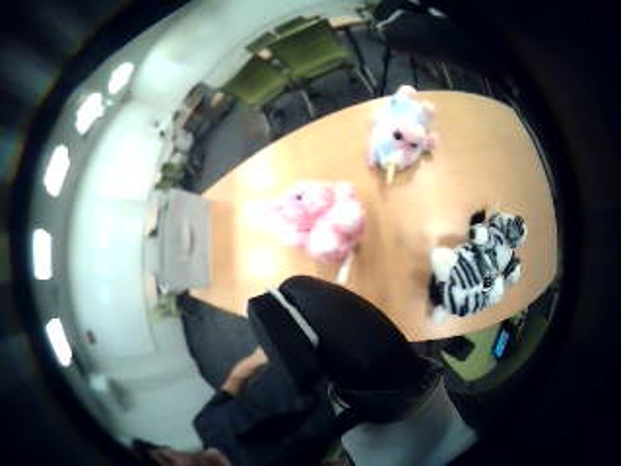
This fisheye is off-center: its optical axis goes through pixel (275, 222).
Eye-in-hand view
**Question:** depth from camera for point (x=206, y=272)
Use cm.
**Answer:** About 47.5 cm.

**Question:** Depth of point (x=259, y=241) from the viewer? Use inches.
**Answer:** Maybe 13.4 in.

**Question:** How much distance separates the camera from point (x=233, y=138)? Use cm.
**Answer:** Estimated at 182.4 cm.

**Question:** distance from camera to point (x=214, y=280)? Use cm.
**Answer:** 43.8 cm from the camera.

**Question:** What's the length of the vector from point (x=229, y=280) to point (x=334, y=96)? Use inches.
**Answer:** That's roughly 58.9 in.

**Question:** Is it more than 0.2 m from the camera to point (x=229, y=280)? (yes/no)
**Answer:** yes

